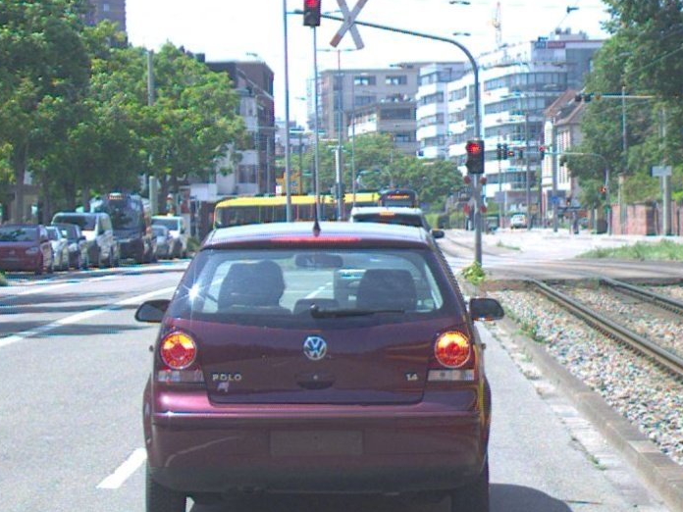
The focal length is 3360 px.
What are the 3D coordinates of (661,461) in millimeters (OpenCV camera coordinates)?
(1861, 1183, 19482)

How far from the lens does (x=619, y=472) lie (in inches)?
781

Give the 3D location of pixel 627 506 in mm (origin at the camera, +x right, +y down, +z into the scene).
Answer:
(1493, 1296, 17503)

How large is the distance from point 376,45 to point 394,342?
59.9 m

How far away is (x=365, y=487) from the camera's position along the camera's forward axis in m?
14.8

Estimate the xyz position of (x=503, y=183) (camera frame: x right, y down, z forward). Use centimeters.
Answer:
(360, -158, 7437)

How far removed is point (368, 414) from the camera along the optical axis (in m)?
14.8

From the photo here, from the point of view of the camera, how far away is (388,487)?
48.5ft

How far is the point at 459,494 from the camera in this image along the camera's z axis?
1483 cm

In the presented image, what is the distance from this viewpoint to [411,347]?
48.8ft

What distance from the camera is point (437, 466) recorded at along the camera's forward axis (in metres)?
14.9

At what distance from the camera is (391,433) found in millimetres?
14730

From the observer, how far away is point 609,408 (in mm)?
25051
